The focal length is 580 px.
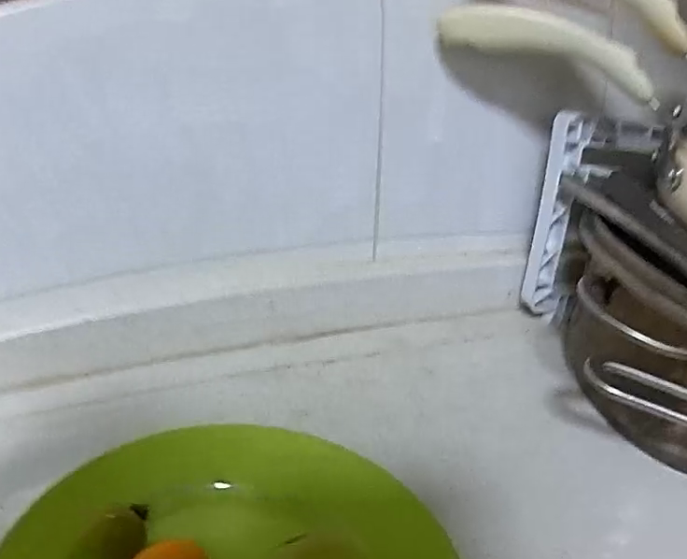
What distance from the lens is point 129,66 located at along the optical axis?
0.976 feet

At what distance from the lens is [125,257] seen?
349 mm

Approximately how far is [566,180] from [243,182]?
0.701ft

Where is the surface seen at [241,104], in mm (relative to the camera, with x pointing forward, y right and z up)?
(331, -56, 107)

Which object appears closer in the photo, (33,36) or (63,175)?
(33,36)

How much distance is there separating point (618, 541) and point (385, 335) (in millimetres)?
214

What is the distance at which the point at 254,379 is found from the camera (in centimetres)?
36.4

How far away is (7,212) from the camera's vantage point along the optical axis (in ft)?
1.004

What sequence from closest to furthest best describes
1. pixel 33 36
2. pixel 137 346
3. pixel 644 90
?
1. pixel 33 36
2. pixel 644 90
3. pixel 137 346

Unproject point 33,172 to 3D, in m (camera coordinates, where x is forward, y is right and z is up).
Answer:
(0.302, -0.176, 0.073)

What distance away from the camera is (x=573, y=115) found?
36.2cm

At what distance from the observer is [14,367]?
0.335 meters

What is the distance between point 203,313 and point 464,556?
0.727 feet

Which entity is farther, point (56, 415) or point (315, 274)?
point (315, 274)

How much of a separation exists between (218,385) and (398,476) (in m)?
0.130

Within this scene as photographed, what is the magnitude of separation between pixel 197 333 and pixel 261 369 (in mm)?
50

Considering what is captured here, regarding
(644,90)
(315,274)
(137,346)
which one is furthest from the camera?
(315,274)

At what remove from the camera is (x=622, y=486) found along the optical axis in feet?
0.986

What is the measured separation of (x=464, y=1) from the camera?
0.342 metres

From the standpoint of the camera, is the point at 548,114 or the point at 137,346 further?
the point at 548,114

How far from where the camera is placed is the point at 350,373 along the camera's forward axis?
37.5 centimetres

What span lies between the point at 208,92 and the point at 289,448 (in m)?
0.208

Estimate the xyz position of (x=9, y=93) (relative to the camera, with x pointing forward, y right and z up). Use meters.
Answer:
(0.277, -0.177, 0.118)
